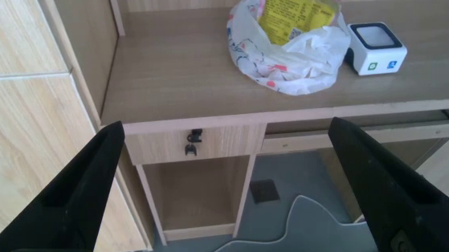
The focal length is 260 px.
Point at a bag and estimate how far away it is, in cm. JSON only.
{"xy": [294, 67], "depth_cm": 49.0}
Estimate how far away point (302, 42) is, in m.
0.443
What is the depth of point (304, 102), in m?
0.514
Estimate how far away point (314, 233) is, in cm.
105.9
